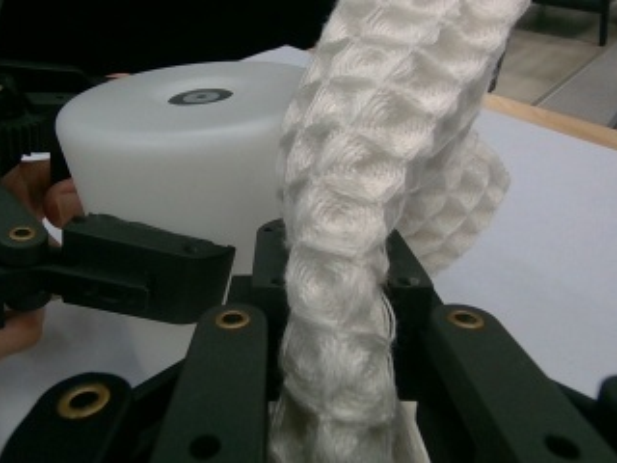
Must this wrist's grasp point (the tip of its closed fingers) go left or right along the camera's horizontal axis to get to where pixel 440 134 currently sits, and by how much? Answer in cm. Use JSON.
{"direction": "right", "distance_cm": 2.2}

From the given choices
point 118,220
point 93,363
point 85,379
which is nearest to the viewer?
point 85,379

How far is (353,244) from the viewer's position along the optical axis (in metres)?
0.073

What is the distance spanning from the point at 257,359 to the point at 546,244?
26.7 cm

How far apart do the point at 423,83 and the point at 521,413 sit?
56 millimetres

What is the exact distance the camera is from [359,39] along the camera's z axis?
0.265 feet

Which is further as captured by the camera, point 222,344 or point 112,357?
point 112,357

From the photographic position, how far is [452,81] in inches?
3.08

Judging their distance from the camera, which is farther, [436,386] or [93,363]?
[93,363]

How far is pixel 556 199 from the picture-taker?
312 millimetres

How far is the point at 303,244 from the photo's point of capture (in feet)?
0.246

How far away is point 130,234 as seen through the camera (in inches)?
4.96

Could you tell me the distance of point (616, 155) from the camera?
358 mm

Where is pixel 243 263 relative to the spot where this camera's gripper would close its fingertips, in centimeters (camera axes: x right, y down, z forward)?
(-2.5, 0.2, 2.3)

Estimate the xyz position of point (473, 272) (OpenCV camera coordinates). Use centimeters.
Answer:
(9.9, 2.5, 25.5)

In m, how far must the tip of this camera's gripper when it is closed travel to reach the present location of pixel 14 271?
0.086

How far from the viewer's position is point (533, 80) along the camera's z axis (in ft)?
7.426

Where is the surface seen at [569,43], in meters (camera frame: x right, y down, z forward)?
(1.659, -1.197, 2.726)

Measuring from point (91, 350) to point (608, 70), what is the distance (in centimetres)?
296.8

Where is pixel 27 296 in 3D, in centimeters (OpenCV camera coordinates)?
(-8.3, 1.9, 11.9)

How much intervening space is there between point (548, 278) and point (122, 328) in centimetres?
24.5

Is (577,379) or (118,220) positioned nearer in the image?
(118,220)

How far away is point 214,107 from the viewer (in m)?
0.123

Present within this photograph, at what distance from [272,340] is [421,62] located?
5.9 cm

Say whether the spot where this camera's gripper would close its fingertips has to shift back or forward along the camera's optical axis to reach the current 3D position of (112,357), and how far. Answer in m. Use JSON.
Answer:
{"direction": "forward", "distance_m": 0.094}

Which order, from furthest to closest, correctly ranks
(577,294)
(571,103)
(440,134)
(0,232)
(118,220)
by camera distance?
1. (571,103)
2. (577,294)
3. (118,220)
4. (0,232)
5. (440,134)

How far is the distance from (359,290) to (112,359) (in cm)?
18.0
